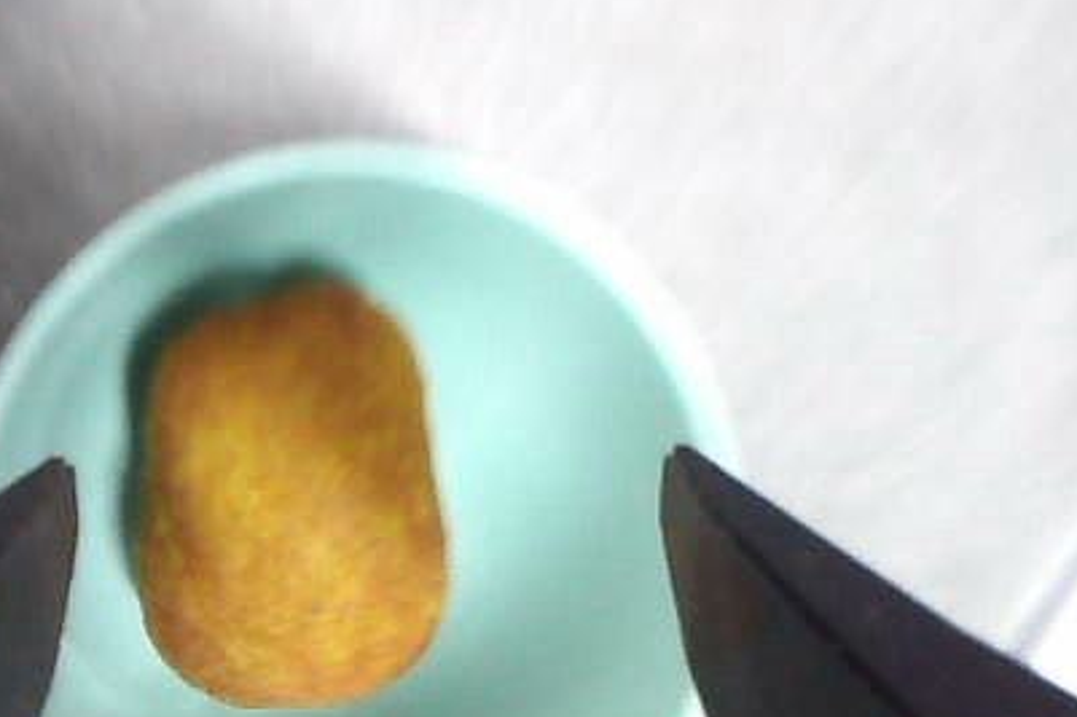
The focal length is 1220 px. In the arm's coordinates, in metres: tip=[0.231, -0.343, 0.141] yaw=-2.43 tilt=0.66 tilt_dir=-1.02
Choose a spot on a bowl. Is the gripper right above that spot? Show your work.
Bowl: at (570, 245)
Where the gripper would land: (325, 515)
Offset right in the image ≈ 0.041 m
Offset up in the image ≈ 0.045 m
Image right, in the arm's axes = (cos(yaw), sin(yaw)) = (cos(-2.43), sin(-2.43)) = (-0.757, -0.653)
Image up, in the arm's axes = (-sin(yaw), cos(yaw)) = (0.653, -0.757)
Move = offset right · image right + offset up · image up = 0.041 · (-0.757, -0.653) + 0.045 · (0.653, -0.757) = (-0.002, -0.061) m
Goal = tip + move = (0.231, -0.343) + (-0.002, -0.061) = (0.229, -0.404) m
Length of the move = √((-0.002)² + (-0.061)²) = 0.061 m
Lined up (within 0.02 m)? 0.061 ≥ 0.02, so no
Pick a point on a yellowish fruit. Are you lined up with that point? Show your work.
Yellowish fruit: at (291, 487)
Where the gripper would land: (325, 515)
Offset right in the image ≈ -0.006 m
Offset up in the image ≈ 0.004 m
Image right, in the arm's axes = (cos(yaw), sin(yaw)) = (cos(-2.43), sin(-2.43)) = (-0.757, -0.653)
Image up, in the arm's axes = (-sin(yaw), cos(yaw)) = (0.653, -0.757)
Move = offset right · image right + offset up · image up = -0.006 · (-0.757, -0.653) + 0.004 · (0.653, -0.757) = (0.007, 0.001) m
Goal = tip + move = (0.231, -0.343) + (0.007, 0.001) = (0.238, -0.342) m
Length of the move = √(0.007² + 0.001²) = 0.007 m
Lined up (within 0.02 m)? 0.007 < 0.02, so yes
